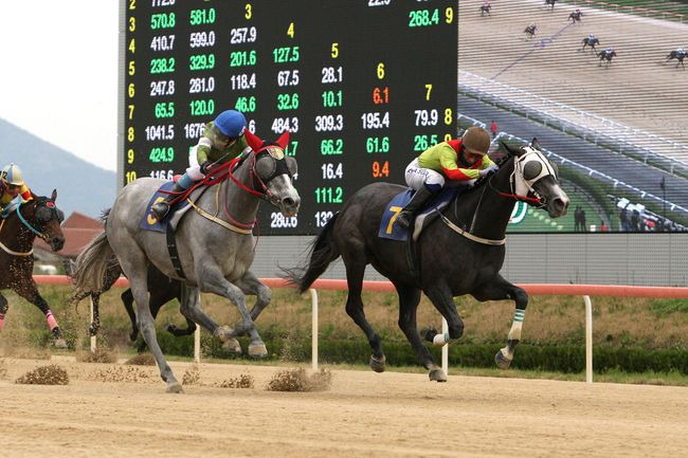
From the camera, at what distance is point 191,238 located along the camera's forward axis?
14.4 m

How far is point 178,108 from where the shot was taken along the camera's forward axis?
28470 millimetres

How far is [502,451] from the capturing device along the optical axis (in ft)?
29.9

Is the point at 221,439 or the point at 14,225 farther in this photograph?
the point at 14,225

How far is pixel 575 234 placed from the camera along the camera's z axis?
2500 cm

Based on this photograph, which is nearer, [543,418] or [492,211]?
[543,418]

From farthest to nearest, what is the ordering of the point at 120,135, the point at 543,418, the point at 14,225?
the point at 120,135
the point at 14,225
the point at 543,418

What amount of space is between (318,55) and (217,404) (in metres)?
14.5

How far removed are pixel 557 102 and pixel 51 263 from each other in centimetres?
5189

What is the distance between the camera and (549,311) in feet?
79.7

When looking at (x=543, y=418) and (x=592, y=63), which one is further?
(x=592, y=63)

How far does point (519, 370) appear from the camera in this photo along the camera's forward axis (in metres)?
21.3

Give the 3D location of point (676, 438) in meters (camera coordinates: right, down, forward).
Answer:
(1.38, 0.87, 10.18)

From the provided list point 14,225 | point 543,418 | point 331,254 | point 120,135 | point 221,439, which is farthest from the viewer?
point 120,135

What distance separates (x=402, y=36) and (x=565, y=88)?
191cm

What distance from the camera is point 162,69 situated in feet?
94.3

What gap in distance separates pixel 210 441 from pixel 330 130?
1693 cm

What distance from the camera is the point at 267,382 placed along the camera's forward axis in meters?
16.8

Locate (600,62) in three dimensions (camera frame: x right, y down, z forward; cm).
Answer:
(257, -166, 2457)

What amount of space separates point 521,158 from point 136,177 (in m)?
15.2

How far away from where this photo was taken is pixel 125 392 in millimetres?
14235

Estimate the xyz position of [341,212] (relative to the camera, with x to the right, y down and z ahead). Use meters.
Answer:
(-0.02, -0.12, 17.01)

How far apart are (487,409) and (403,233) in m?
2.87
